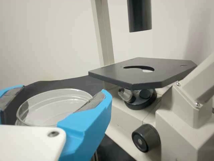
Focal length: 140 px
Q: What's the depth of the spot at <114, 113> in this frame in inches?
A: The distance between the lens and the spot at <114, 113> is 14.9 inches.
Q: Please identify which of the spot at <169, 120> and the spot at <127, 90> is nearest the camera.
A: Between the spot at <127, 90> and the spot at <169, 120>, the nearer to the camera turns out to be the spot at <169, 120>.
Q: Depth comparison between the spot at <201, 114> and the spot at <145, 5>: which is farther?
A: Between the spot at <201, 114> and the spot at <145, 5>, the greater distance from the camera belongs to the spot at <145, 5>.
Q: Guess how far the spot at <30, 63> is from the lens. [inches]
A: The picture puts the spot at <30, 63> at a depth of 42.2 inches.
